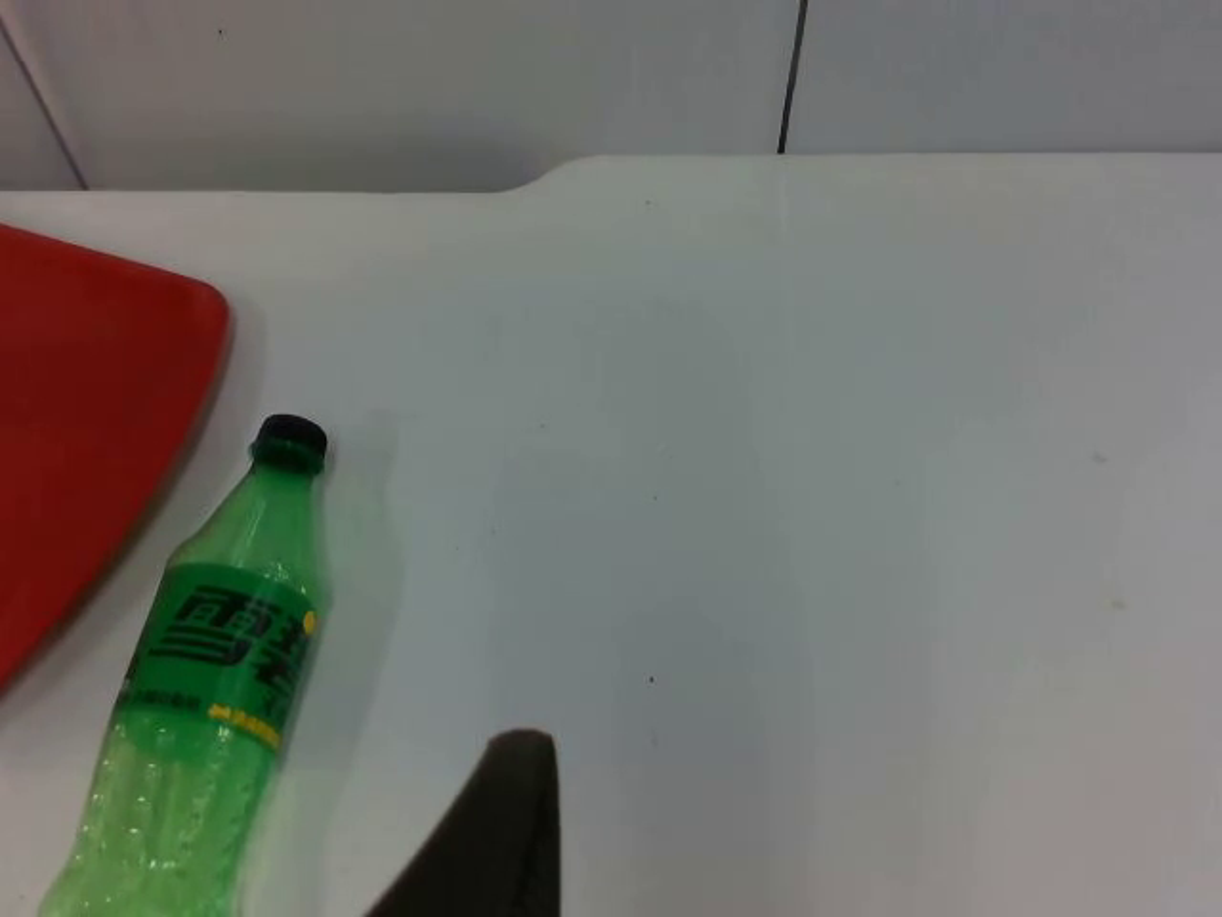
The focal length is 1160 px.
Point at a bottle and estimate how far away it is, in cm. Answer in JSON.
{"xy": [193, 744], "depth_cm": 41.3}
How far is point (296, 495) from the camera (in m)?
0.494
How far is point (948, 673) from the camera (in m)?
0.485
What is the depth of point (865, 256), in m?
0.610
